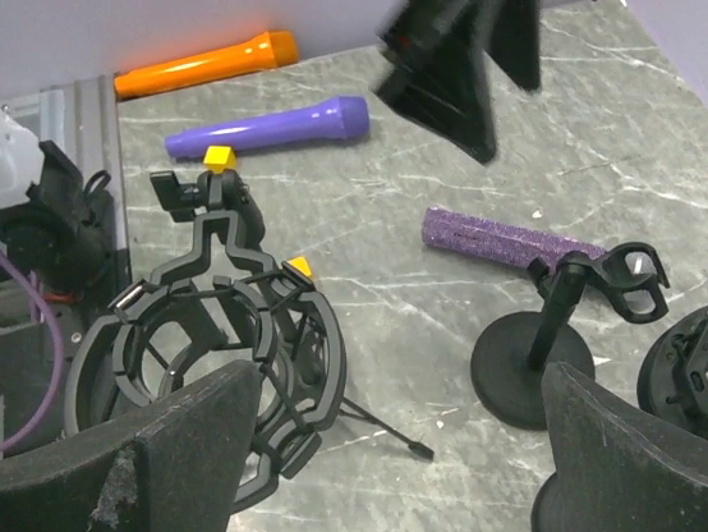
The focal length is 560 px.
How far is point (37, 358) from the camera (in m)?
0.53
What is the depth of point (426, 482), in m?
0.48
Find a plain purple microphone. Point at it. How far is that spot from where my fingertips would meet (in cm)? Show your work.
Where the fingertips would meet: pixel (397, 374), depth ≈ 14.9 cm
Plain purple microphone: pixel (331, 120), depth ≈ 62.9 cm
Forward = object depth − fingertip depth = 62.9 − 14.9 = 48.0 cm
Right of the fingertips ≈ -9.3 cm
Down from the fingertips ≈ -22.7 cm
Straight-line distance = √(forward² + right² + down²) = √(48.0² + (-9.3)² + (-22.7)²) = 53.9 cm
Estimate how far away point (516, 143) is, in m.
0.66
